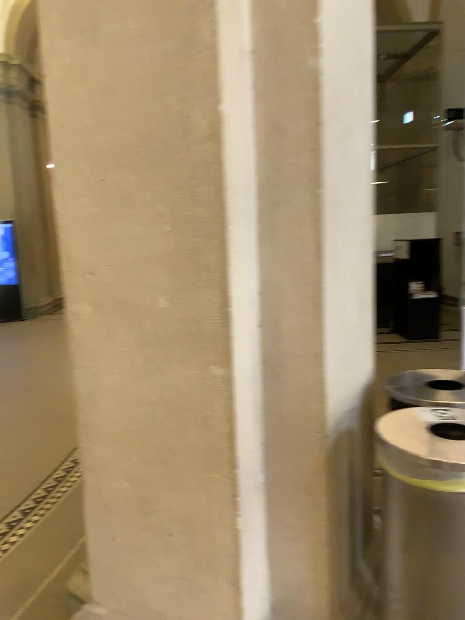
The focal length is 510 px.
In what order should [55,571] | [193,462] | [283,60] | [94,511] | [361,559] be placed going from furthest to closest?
[55,571]
[361,559]
[94,511]
[193,462]
[283,60]

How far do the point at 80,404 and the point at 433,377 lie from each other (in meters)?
1.16

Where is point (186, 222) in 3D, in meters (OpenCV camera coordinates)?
(-0.11, -0.21, 1.25)

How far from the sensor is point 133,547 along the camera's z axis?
1.50 metres

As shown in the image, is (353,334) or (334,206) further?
(353,334)

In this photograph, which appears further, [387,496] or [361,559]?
[361,559]

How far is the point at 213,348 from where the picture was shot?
127 cm

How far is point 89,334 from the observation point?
1.45 meters

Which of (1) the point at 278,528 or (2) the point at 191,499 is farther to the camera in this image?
(1) the point at 278,528

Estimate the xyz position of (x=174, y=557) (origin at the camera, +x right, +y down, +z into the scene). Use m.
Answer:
(-0.16, 0.69, 1.43)

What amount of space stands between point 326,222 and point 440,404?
711 millimetres

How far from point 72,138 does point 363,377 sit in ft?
3.72

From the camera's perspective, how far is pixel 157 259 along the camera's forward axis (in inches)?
51.4

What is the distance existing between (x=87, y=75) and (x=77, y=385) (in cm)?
84

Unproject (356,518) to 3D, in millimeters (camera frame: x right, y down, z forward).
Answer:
(399, 683, 1673)

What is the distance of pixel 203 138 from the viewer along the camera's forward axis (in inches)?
47.2

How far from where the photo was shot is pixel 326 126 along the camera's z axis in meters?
1.30

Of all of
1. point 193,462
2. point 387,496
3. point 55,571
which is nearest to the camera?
point 193,462

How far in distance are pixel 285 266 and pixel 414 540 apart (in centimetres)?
81

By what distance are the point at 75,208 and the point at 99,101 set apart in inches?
11.3

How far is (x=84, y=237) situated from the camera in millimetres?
1404

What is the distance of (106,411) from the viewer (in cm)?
146

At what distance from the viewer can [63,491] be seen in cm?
288
